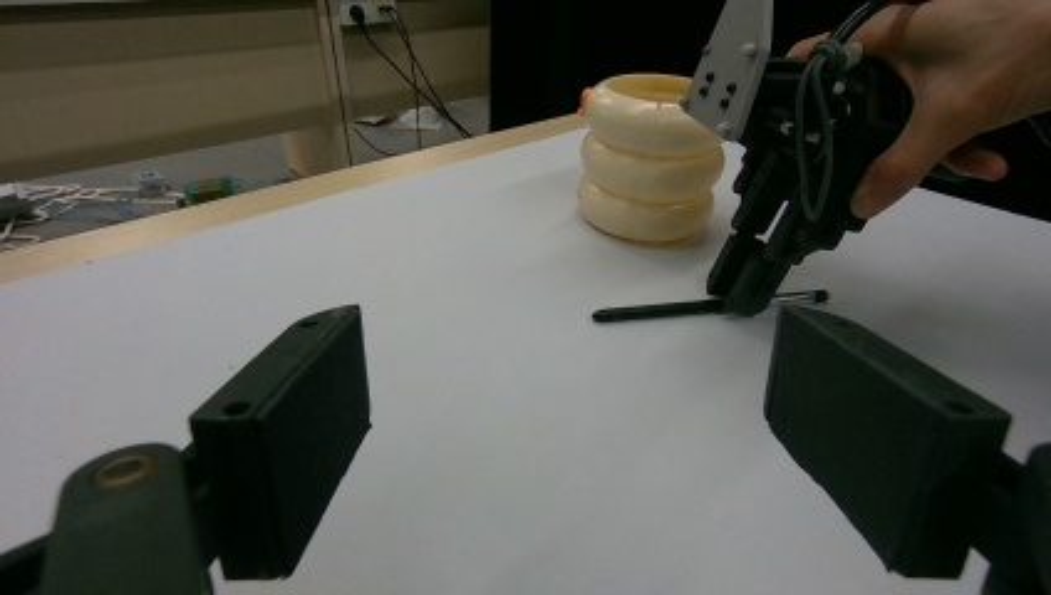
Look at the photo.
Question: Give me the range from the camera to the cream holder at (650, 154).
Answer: 35.2 centimeters.

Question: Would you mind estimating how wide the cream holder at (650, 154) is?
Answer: About 9.4 centimeters.

